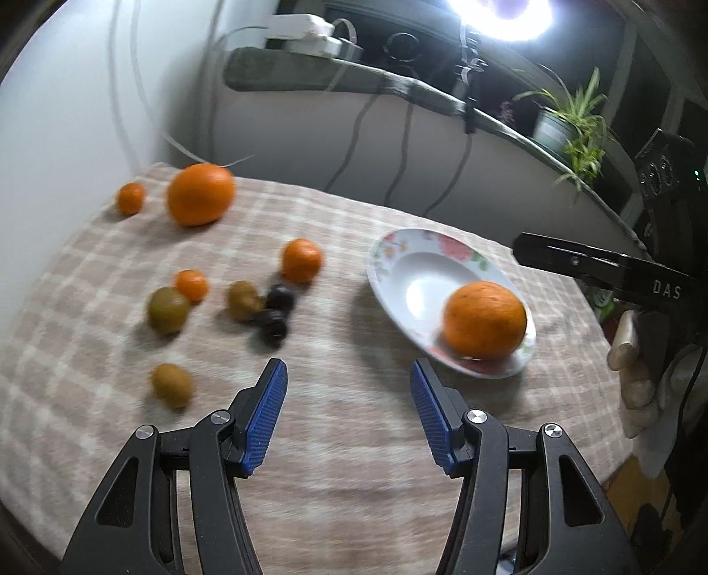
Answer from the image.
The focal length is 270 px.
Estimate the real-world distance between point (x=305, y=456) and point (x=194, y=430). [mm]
about 86 mm
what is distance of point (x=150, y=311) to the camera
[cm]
about 14.2 cm
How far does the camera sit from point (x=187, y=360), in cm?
about 15.1 cm
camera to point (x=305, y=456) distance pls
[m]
about 0.133 m
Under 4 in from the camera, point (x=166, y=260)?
no
